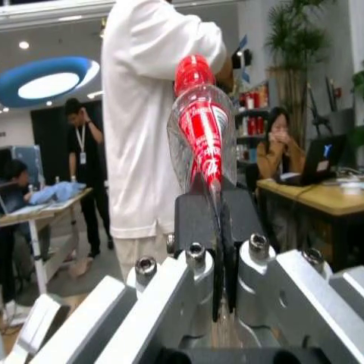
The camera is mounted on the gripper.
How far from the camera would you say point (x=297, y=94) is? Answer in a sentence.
It's about 347.4 cm away.
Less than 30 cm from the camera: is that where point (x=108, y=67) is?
No
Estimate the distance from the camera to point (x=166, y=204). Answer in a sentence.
The depth is 85.9 cm.
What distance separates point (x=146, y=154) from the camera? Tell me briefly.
Depth: 85.6 cm.
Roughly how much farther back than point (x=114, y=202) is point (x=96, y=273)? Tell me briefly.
About 209.6 cm further away.
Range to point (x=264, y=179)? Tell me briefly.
Approximately 205.9 cm.
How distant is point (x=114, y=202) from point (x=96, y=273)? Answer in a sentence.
My estimate is 237.3 cm.
